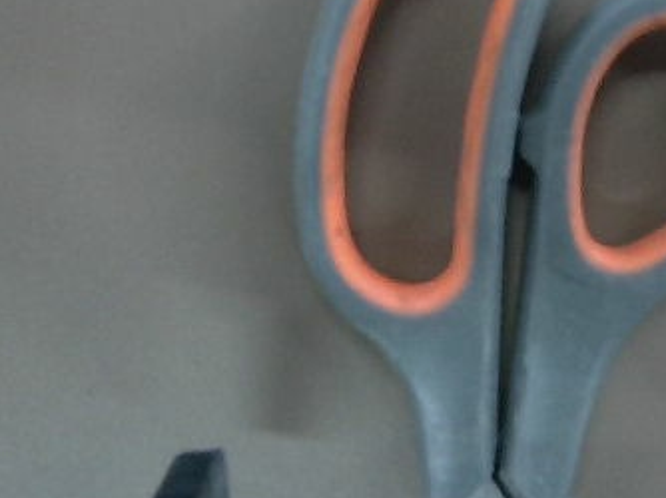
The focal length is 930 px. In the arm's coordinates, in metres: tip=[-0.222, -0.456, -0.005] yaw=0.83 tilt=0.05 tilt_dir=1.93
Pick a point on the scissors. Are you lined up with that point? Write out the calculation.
Scissors: at (499, 471)
Where the gripper would land: (503, 469)
Offset right in the picture ≈ 0.000 m
Offset up in the picture ≈ 0.000 m
Picture right, in the arm's axes = (cos(yaw), sin(yaw)) = (cos(0.83), sin(0.83)) = (0.675, 0.738)
Picture up, in the arm's axes = (-sin(yaw), cos(yaw)) = (-0.738, 0.675)
Move = offset right × picture right + offset up × picture up = 0.000 × (0.675, 0.738) + 0.000 × (-0.738, 0.675) = (0.000, 0.000) m
Goal = tip + move = (-0.222, -0.456) + (0.000, 0.000) = (-0.222, -0.456) m
Length of the move = √(0.000² + 0.000²) = 0.000 m
Lined up (within 0.02 m)? 0.000 < 0.02, so yes
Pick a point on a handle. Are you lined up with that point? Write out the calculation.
Handle: at (437, 327)
Where the gripper would land: (503, 469)
Offset right in the picture ≈ -0.011 m
Offset up in the picture ≈ 0.027 m
Picture right, in the arm's axes = (cos(yaw), sin(yaw)) = (cos(0.83), sin(0.83)) = (0.675, 0.738)
Picture up, in the arm's axes = (-sin(yaw), cos(yaw)) = (-0.738, 0.675)
Move = offset right × picture right + offset up × picture up = -0.011 × (0.675, 0.738) + 0.027 × (-0.738, 0.675) = (-0.027, 0.010) m
Goal = tip + move = (-0.222, -0.456) + (-0.027, 0.010) = (-0.249, -0.446) m
Length of the move = √((-0.027)² + 0.010²) = 0.029 m
Lined up (within 0.02 m)? 0.029 ≥ 0.02, so no
